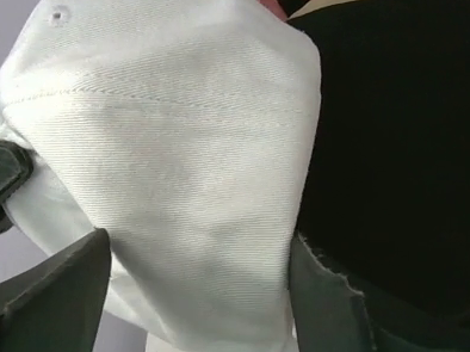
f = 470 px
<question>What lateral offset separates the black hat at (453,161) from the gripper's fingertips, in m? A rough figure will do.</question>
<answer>Right: 0.10 meters</answer>
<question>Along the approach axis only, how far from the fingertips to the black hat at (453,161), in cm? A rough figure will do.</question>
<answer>Roughly 4 centimeters</answer>
